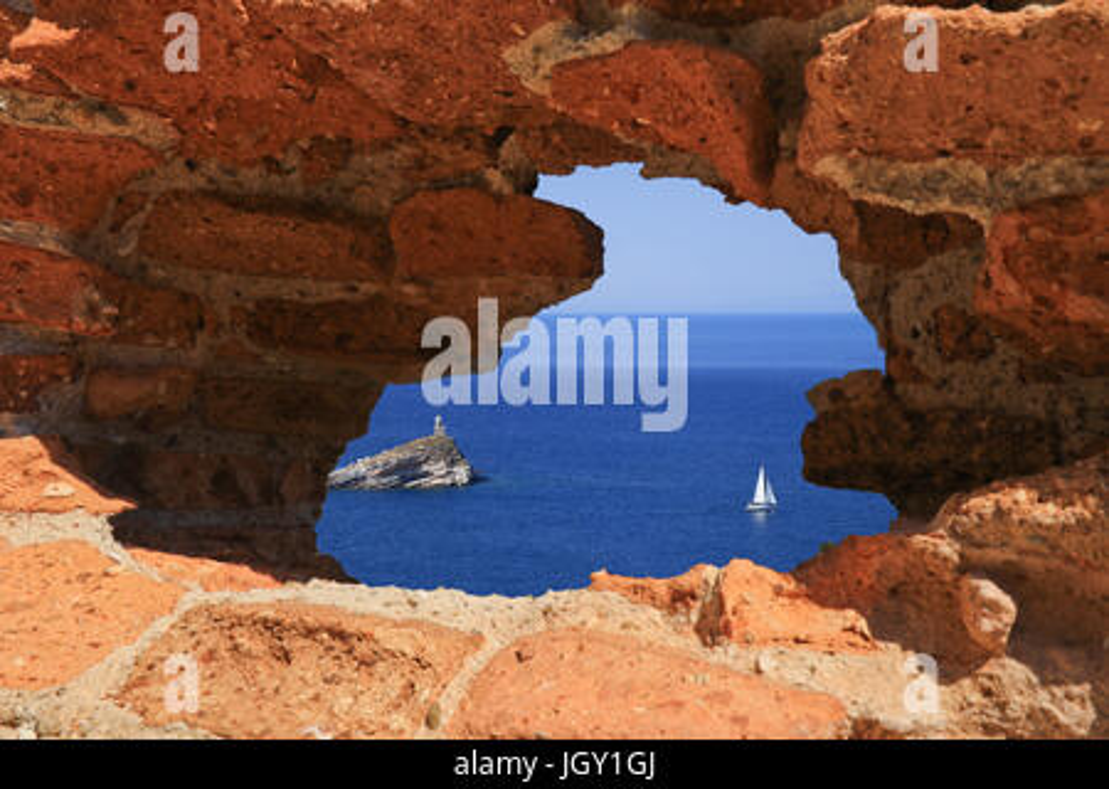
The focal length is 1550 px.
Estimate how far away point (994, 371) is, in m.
1.080
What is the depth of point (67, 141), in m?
1.092
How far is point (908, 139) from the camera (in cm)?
105.2
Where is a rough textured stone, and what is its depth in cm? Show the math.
Position in the image: (632, 694)
Edge pixels: (474, 684), (844, 713)
Size in pixels = √((844 - 474)² + (713 - 684)²) = 371 px
Physical size ≈ 25.0 cm
Depth = focal length × physical size / size in pixels = 1550 × 25.0 / 371 = 104.4 cm
